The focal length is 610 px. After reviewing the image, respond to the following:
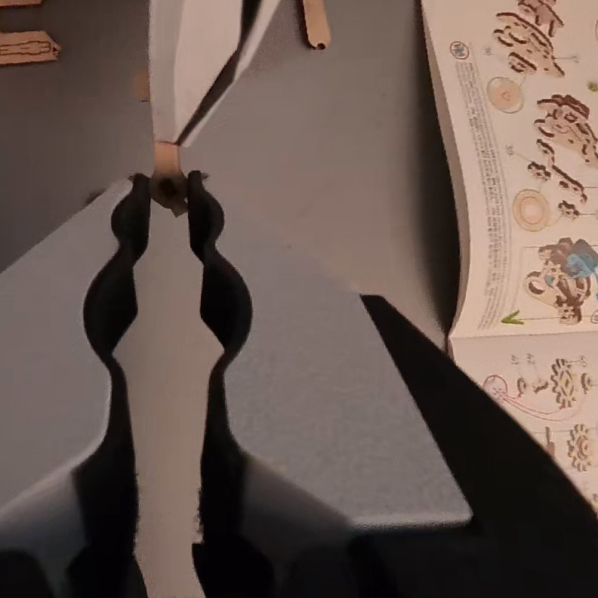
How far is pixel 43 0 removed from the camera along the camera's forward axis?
7.16 inches

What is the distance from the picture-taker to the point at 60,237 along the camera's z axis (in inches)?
4.03

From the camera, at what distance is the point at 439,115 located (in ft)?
0.762

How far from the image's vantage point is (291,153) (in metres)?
0.217

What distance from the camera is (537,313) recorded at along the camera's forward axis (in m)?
0.245

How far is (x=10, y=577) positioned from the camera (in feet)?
0.189
